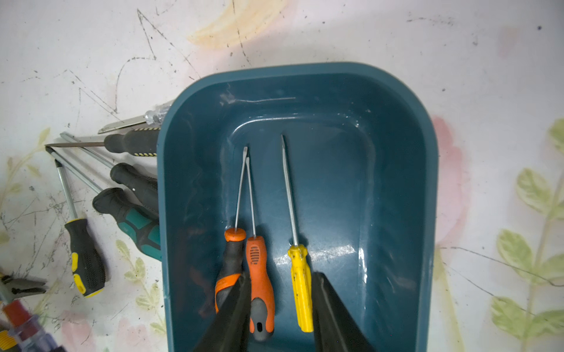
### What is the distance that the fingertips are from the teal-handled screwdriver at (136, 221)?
170 mm

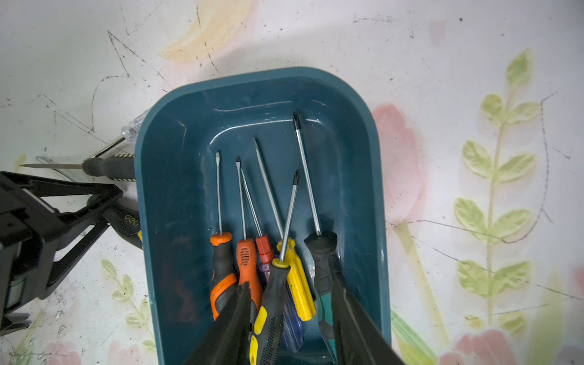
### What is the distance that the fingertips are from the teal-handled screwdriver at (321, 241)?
79 mm

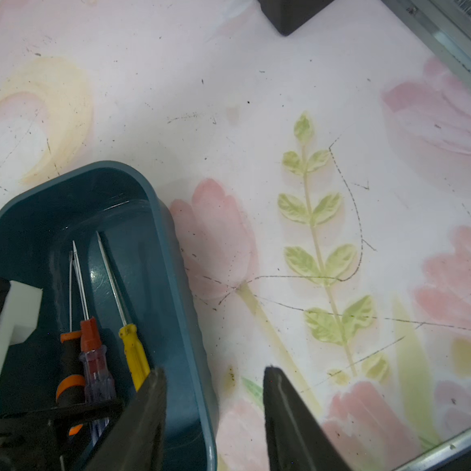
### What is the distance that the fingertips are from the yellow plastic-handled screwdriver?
171 mm

